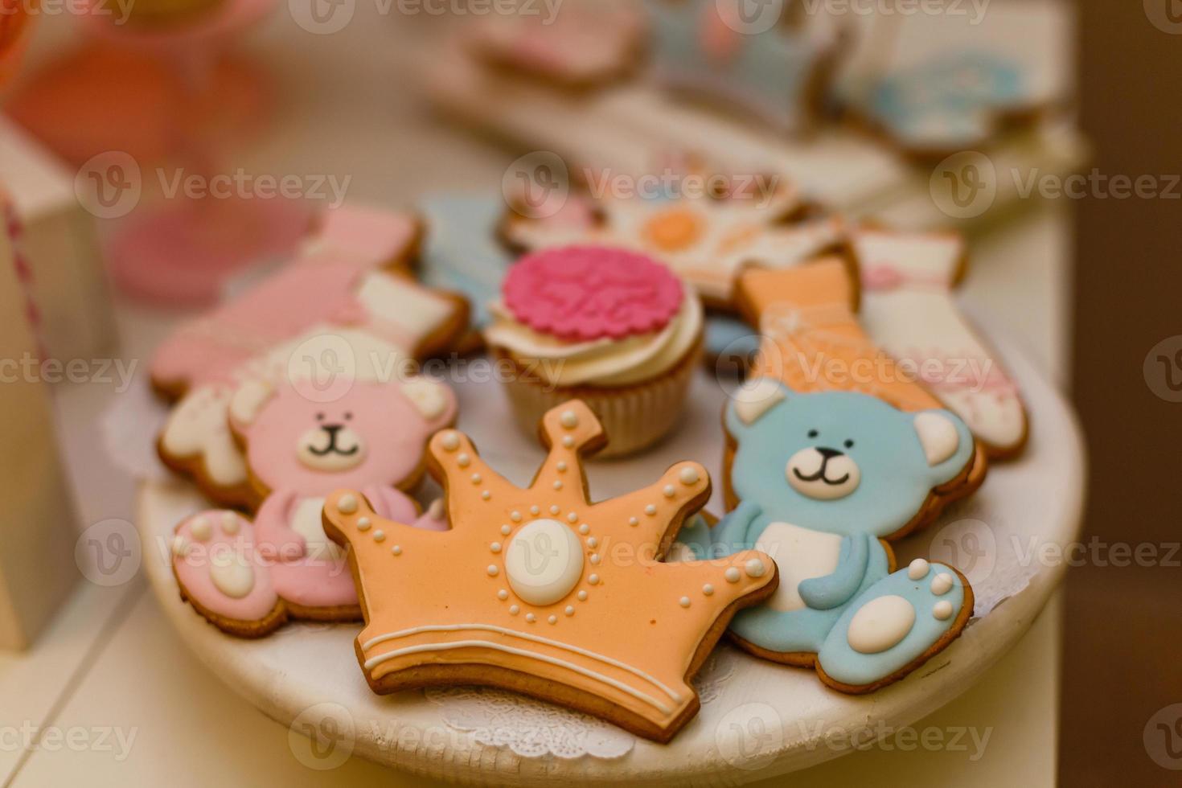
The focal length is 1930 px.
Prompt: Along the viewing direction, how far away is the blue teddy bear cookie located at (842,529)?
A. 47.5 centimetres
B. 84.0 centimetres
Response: A

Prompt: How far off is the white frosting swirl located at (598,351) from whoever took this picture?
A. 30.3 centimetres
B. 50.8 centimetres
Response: B

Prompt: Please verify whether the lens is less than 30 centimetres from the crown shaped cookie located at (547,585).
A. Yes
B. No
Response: B

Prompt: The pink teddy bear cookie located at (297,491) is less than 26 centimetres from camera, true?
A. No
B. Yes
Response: A

